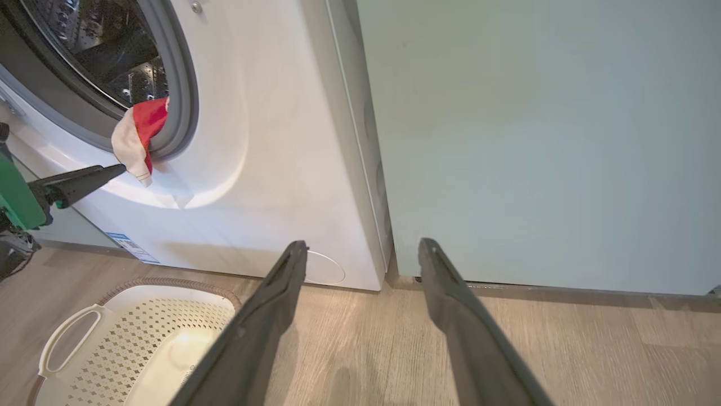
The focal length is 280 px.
Estimate how far pixel <279, 371> lies from pixel <214, 298> in the physical scene.
A. 16.4 centimetres
B. 29.6 centimetres
C. 53.5 centimetres
Answer:
A.
Camera distance of pixel <214, 298>?
A. 71.9 centimetres
B. 25.1 centimetres
C. 42.5 centimetres
D. 14.8 centimetres
Answer:
C.
Depth reading at pixel <279, 371>?
A. 45.1 centimetres
B. 22.8 centimetres
Answer:
A.
From where this photo was taken, how far away is pixel <587, 323>?
A. 42.2 centimetres
B. 11.7 centimetres
C. 22.2 centimetres
Answer:
A.
Can you tell how far pixel <618, 352> is from the camera?
A. 77.7 centimetres
B. 110.4 centimetres
C. 54.7 centimetres
D. 38.5 centimetres
Answer:
D.
Pixel <577, 40> — depth?
A. 46.7 centimetres
B. 18.0 centimetres
C. 75.3 centimetres
D. 29.0 centimetres
Answer:
B.
